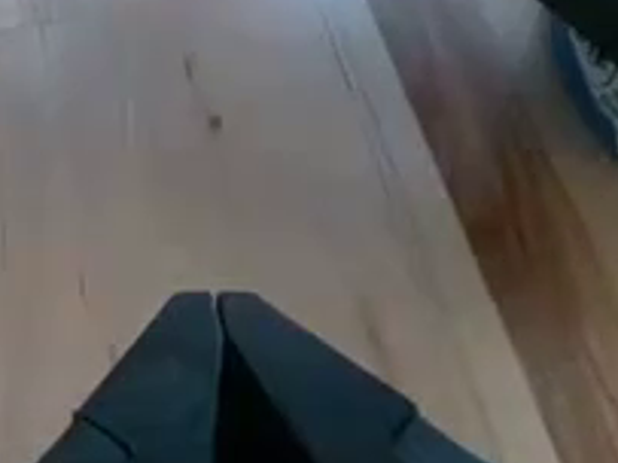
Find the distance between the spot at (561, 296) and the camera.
0.142 metres
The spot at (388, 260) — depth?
0.144 metres
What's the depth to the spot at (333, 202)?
0.149 metres
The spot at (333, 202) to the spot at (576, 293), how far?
0.035 metres
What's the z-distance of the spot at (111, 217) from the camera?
0.146 metres
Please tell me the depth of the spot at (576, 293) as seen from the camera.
0.142 metres
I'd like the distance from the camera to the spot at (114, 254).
0.143 metres
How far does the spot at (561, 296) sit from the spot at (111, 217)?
0.064 metres
